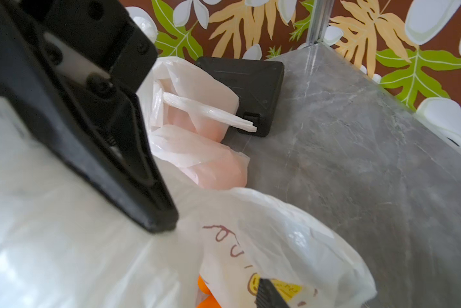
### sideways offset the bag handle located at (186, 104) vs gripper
3.7 cm left

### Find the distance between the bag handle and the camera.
34.7 cm

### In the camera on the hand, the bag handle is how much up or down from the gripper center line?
1.6 cm up

